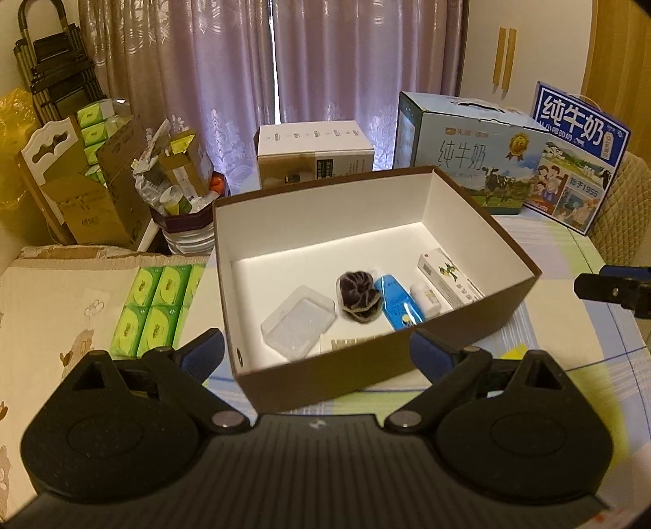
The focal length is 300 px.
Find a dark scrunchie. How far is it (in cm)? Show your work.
Position in the image: (358, 291)
Endpoints: (346, 271), (371, 321)
Span in the image = √((371 - 346)² + (321 - 271)²) = 56 px
True span ≈ 7.0 cm
Distance = focal length × true span / span in the image = 300 × 7.0 / 56 = 37.5 cm
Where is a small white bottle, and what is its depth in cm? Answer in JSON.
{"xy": [425, 295], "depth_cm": 37.8}
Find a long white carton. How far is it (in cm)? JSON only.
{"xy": [450, 277], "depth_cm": 39.7}
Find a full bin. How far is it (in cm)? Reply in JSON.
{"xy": [179, 204], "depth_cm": 90.5}
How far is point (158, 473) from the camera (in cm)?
3.9
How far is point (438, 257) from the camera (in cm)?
42.3
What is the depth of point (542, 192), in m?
0.523
